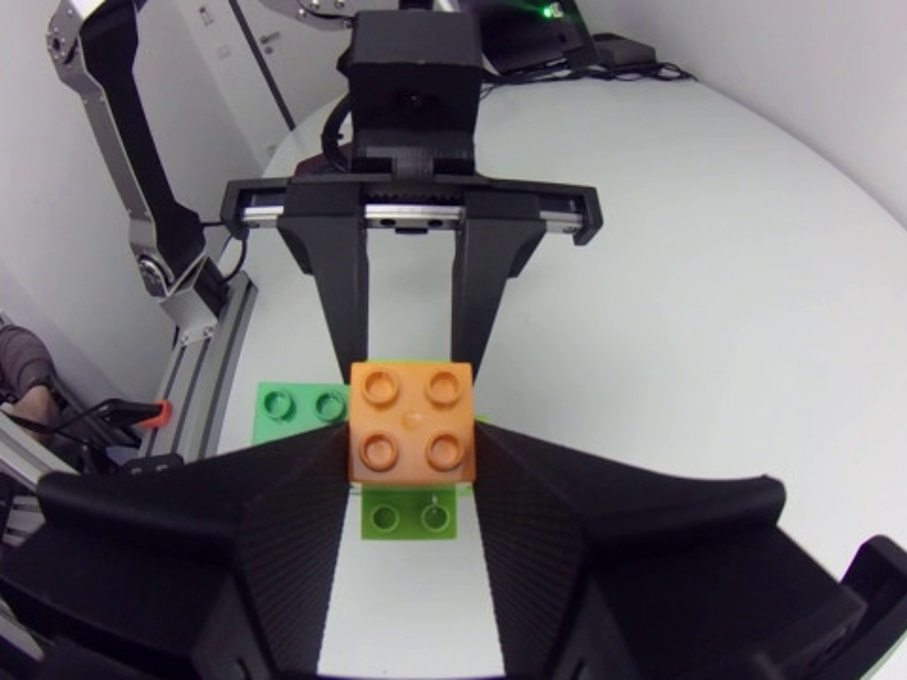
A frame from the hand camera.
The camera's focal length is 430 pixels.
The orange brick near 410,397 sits 11 centimetres from the camera.
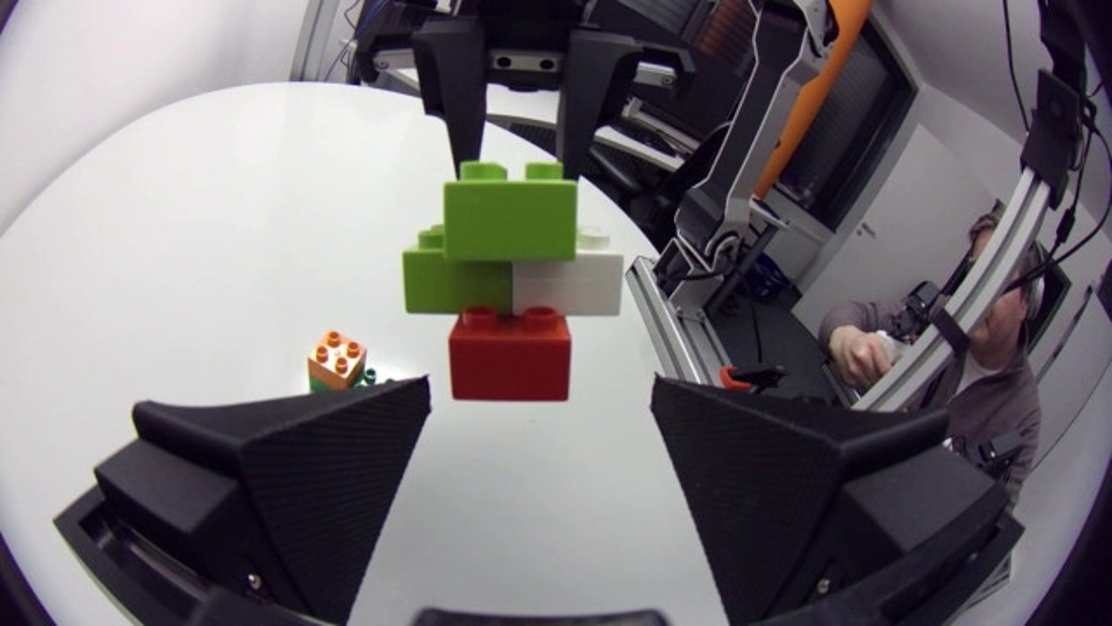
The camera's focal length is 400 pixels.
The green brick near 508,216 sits 10 centimetres from the camera.
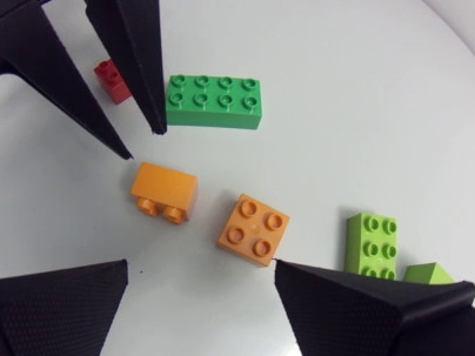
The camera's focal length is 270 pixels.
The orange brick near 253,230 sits 14 centimetres from the camera.
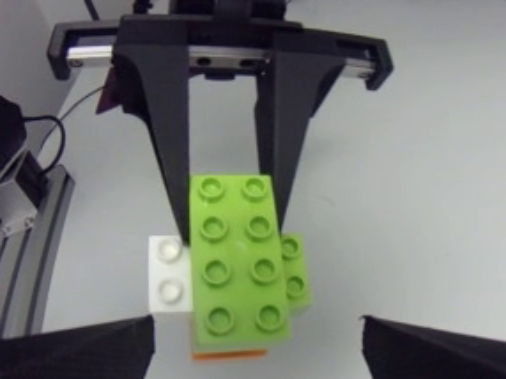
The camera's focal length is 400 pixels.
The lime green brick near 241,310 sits 13 centimetres from the camera.
